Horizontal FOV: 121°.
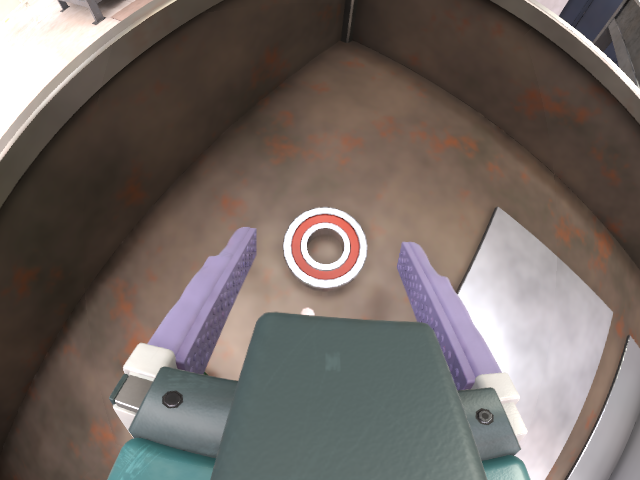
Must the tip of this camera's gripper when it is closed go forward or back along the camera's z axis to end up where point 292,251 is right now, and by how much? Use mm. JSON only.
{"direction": "forward", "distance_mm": 48}

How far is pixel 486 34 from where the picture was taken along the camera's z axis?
20.5 centimetres

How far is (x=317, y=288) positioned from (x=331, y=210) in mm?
59

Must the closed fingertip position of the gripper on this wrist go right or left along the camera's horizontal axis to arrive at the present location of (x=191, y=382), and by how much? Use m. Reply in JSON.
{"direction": "left", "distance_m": 0.033}

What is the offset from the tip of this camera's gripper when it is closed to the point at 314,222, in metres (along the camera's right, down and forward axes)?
(-0.009, -0.018, 0.055)

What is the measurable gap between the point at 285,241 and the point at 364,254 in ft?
0.19

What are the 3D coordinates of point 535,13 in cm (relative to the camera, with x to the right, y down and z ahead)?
(17.4, -18.3, 15.0)

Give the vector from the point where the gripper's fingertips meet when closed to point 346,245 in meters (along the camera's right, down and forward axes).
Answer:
(0.014, -0.001, 0.049)

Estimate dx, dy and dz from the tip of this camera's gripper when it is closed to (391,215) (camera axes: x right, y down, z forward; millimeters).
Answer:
(54, -25, 75)

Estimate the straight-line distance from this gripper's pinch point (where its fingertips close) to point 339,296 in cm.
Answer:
6.6

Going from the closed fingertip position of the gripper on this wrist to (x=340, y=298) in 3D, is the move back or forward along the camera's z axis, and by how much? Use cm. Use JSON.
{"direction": "forward", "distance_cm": 5.4}

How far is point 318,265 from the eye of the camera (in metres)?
0.21

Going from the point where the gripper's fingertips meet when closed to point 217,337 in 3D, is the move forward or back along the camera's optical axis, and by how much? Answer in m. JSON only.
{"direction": "back", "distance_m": 0.064}

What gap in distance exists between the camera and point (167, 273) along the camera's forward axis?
22.2 cm

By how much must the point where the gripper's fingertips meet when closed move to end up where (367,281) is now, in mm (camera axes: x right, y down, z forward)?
(31, 27, 58)

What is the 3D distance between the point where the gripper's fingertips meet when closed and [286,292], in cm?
7.0

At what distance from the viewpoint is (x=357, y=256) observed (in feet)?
0.71

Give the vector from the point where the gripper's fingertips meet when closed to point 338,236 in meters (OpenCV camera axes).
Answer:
(0.009, -0.007, 0.059)

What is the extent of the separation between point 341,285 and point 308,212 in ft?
0.20

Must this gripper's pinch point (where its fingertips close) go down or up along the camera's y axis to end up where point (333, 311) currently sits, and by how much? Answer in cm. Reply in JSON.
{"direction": "down", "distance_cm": 4.8}
